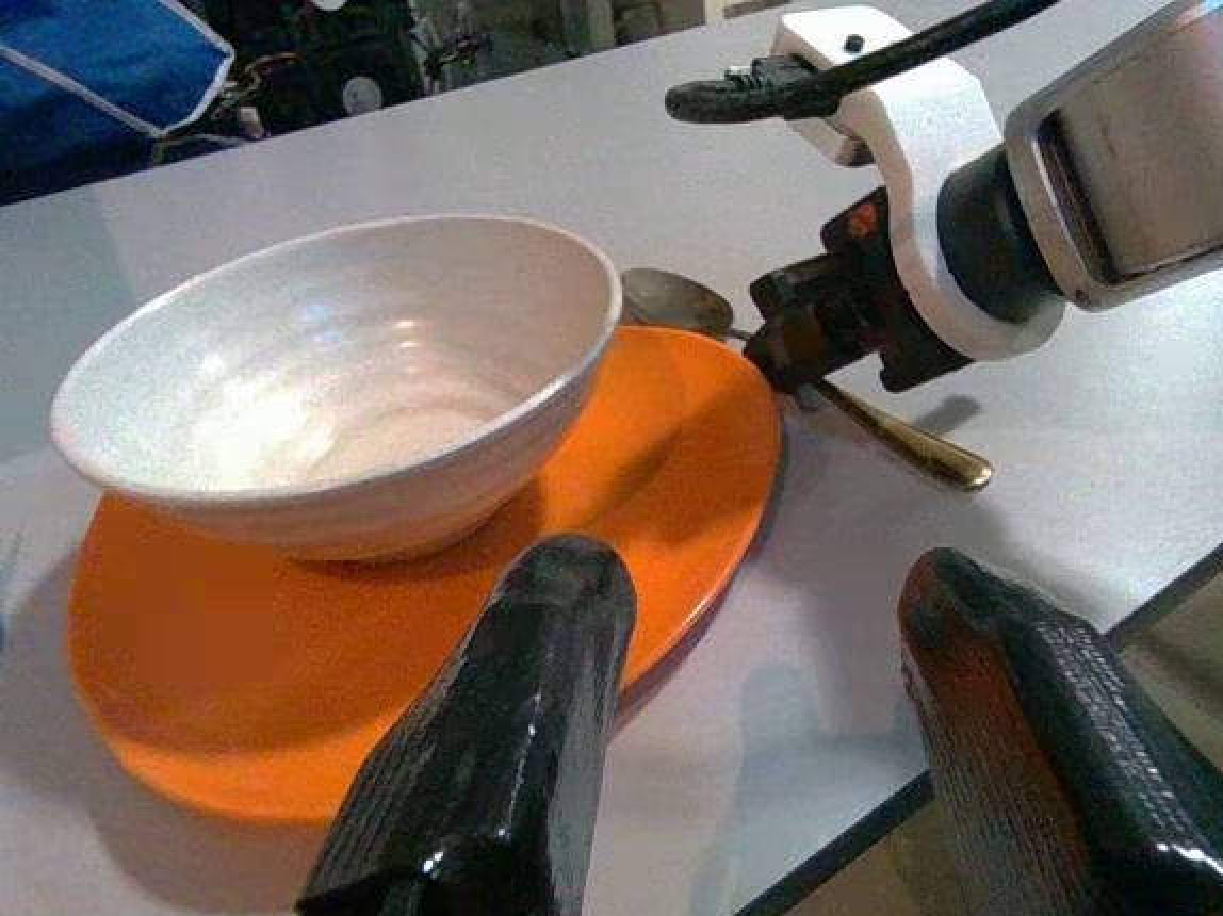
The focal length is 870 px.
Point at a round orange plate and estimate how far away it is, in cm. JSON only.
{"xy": [256, 661], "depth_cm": 21.6}
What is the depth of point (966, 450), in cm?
26.8
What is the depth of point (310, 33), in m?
0.894
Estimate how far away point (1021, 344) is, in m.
0.237
